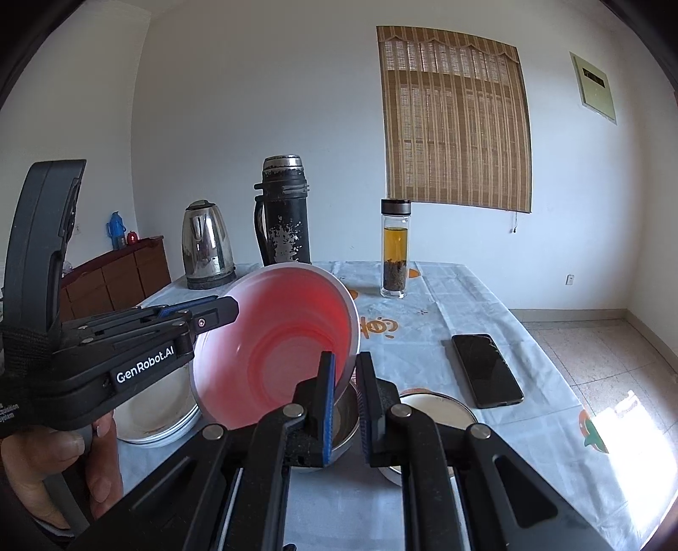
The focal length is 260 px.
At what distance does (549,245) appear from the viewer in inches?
64.51

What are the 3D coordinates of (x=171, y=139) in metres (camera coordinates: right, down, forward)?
(-1.594, -1.428, 1.737)

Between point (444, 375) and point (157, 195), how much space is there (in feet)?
9.128

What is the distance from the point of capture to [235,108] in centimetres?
158.6

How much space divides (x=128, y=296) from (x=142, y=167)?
135.7cm

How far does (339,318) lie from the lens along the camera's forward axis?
15.8 centimetres

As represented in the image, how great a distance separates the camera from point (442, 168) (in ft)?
5.378

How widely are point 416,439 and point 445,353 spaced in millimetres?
354

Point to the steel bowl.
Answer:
(345, 420)

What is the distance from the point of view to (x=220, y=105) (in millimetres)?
1582

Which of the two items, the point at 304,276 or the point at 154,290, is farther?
the point at 154,290

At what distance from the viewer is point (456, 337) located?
0.407 meters

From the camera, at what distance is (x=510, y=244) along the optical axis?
67.67 inches

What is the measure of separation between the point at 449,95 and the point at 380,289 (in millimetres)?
1782

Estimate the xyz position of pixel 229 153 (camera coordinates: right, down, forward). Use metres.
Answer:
(-0.908, -1.118, 1.754)

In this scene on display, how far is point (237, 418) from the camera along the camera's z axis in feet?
0.479

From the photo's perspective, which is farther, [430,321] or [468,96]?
[468,96]

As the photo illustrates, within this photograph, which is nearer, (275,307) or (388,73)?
(275,307)
